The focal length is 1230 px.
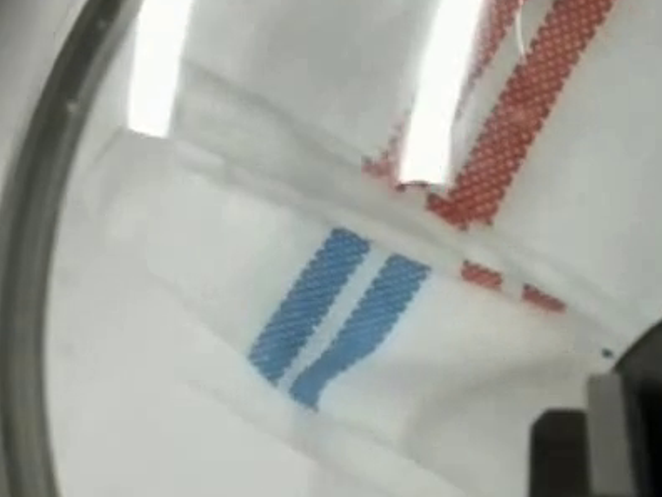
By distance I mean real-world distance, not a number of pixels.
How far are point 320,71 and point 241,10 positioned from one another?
0.060ft

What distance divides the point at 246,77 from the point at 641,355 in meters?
0.112

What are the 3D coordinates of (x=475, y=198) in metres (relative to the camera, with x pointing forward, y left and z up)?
(0.237, -0.028, 0.010)

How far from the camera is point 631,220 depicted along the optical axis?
0.230m

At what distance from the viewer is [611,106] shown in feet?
0.748

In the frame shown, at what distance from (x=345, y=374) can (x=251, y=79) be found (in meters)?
0.073

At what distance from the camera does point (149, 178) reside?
0.297 metres

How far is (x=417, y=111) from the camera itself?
23.9 centimetres

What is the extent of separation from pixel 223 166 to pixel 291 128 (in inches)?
1.32

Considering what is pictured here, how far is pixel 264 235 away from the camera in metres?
0.287

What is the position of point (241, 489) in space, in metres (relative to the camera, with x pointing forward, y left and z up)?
(0.310, 0.021, -0.059)

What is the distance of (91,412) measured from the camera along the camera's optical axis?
1.066 feet

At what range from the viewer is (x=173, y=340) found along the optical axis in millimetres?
313

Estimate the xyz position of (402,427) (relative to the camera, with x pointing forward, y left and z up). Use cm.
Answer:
(28.0, -1.6, -4.1)

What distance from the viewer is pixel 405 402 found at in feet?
0.914

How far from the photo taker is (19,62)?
0.324 meters
